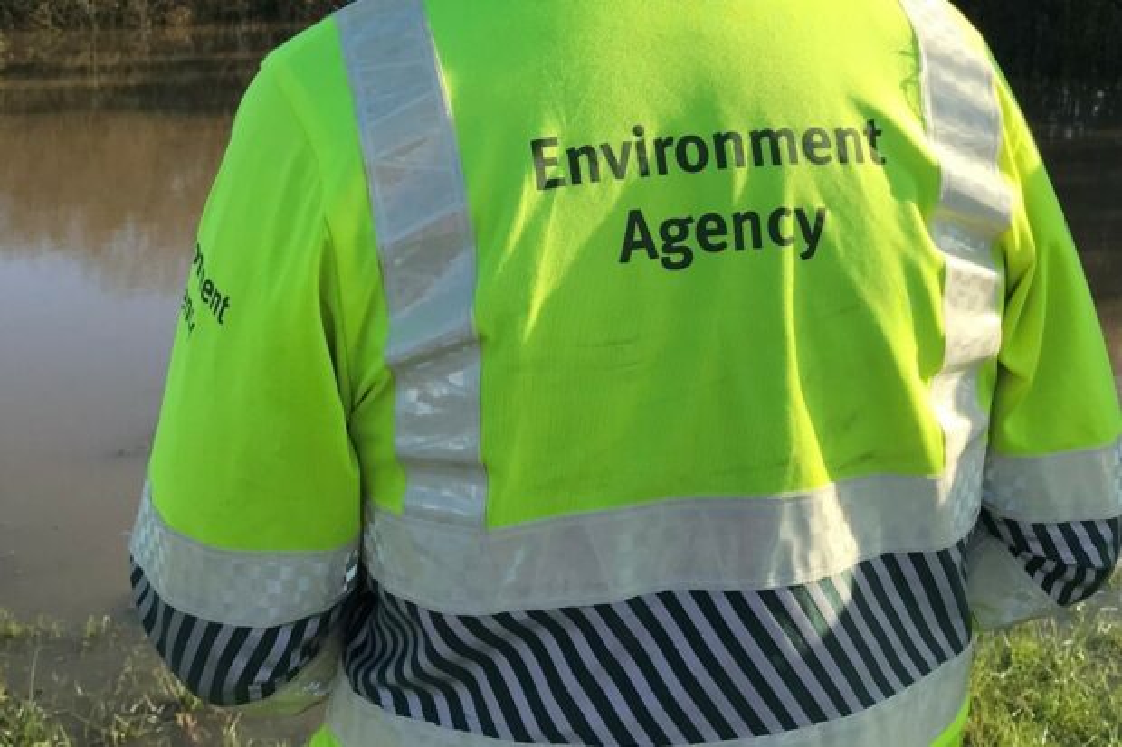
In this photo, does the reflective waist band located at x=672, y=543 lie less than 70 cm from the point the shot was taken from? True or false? False.
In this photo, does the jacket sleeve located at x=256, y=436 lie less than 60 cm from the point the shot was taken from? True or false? False.
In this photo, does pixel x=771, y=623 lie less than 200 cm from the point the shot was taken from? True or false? True.
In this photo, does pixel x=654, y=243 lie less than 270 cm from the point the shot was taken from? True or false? True.
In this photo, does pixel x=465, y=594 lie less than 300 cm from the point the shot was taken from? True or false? True.
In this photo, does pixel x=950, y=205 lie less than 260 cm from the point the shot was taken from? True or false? True.
